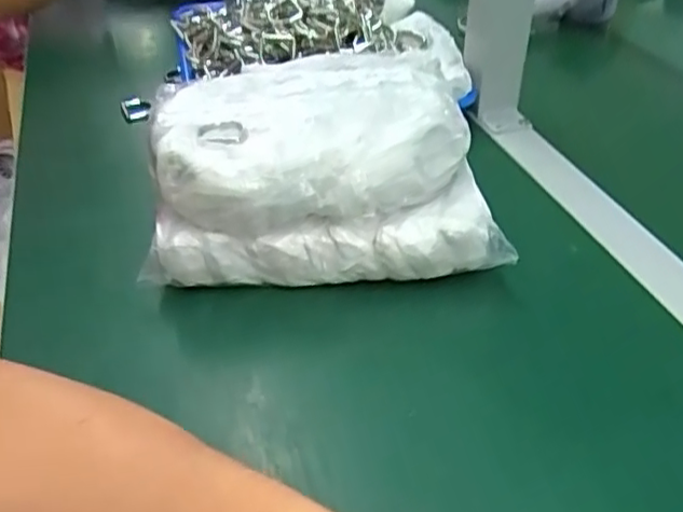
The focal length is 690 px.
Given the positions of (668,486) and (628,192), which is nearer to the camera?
(668,486)

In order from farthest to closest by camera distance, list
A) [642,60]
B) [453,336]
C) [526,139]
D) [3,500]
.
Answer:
1. [642,60]
2. [526,139]
3. [453,336]
4. [3,500]

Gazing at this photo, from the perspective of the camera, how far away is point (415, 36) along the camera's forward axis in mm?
636

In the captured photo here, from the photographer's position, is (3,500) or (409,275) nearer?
(3,500)

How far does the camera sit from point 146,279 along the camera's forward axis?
0.432 metres

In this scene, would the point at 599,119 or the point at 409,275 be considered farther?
the point at 599,119

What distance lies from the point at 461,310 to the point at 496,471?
105 millimetres

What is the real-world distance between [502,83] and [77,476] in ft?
1.581

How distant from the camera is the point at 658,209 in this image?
1195mm

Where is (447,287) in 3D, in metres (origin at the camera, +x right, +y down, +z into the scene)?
(0.067, 0.020, 0.438)

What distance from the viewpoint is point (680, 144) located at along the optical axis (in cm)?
114.3

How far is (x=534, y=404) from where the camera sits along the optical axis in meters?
0.415

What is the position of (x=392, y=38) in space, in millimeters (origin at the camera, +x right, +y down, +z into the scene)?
(47, -201, 642)

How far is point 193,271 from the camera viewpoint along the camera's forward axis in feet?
1.419

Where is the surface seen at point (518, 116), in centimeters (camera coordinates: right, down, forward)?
(15.6, -12.3, 61.4)

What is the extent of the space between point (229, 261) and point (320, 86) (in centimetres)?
14.4

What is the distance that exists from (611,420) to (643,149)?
82.9 centimetres

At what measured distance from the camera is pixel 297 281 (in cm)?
44.1

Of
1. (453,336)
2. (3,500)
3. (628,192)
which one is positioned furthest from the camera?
(628,192)

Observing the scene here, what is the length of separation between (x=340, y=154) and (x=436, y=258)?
88mm

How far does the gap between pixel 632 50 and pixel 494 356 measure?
79.9 centimetres

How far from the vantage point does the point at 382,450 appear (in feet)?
1.313

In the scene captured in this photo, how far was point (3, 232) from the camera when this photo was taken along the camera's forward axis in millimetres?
791
